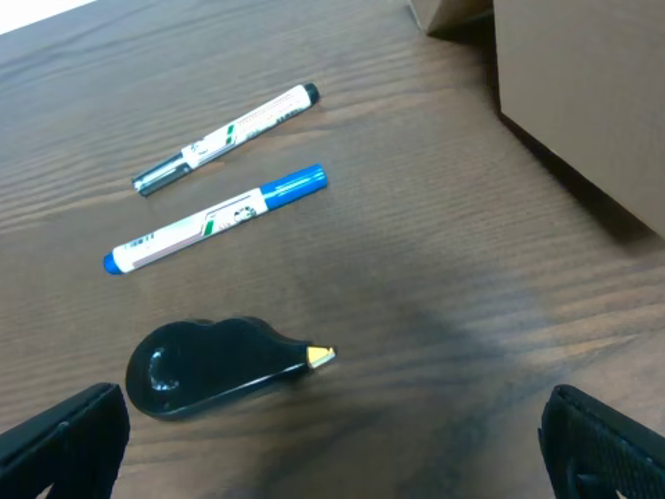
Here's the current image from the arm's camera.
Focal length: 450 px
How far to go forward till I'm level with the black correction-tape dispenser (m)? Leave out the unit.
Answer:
0.090
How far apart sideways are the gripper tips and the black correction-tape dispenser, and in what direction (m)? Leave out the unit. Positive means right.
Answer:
-0.057
